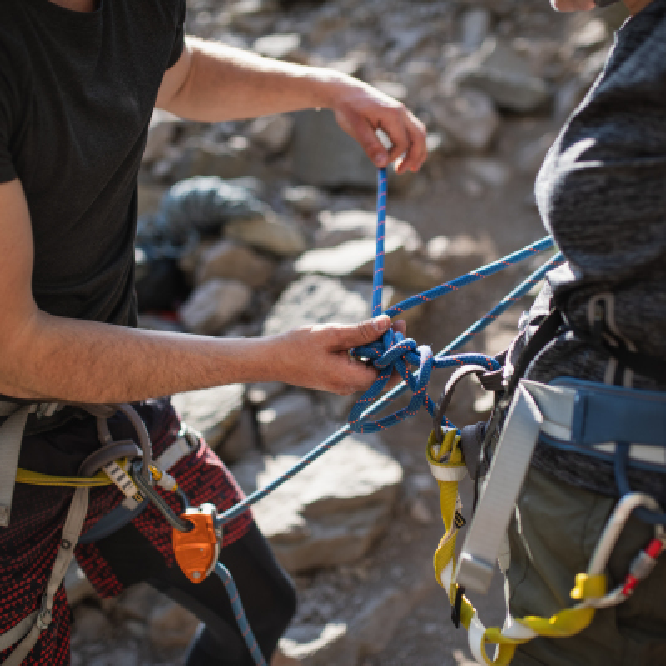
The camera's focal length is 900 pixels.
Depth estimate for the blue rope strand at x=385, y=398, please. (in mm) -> 855 millimeters
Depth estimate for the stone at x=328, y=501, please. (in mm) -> 1410 millimeters
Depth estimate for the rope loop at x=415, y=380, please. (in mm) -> 770 millimeters
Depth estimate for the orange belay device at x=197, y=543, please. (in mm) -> 887 millimeters
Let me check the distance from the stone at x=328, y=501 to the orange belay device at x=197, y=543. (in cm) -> 53.4 centimeters
